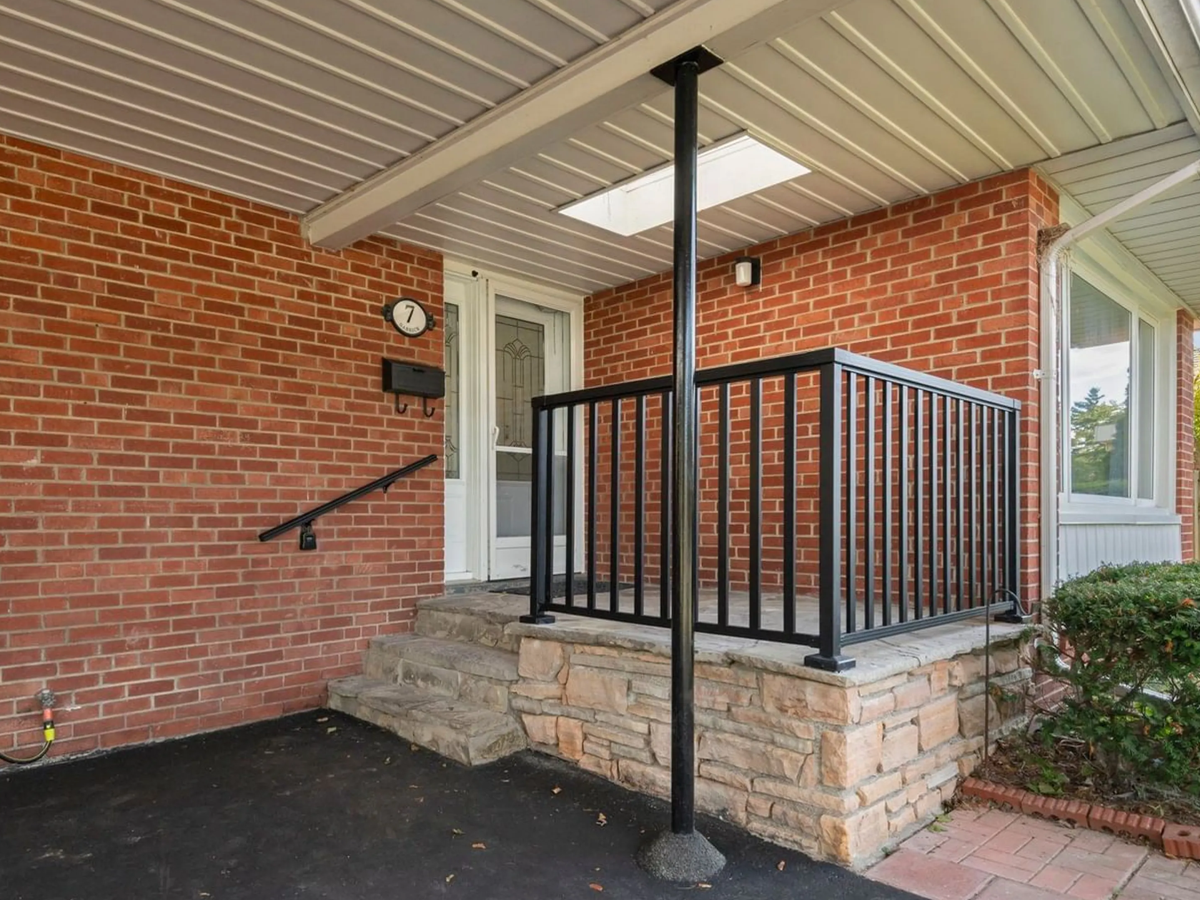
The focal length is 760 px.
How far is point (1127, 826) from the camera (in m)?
2.41
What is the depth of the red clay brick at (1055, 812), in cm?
254.3
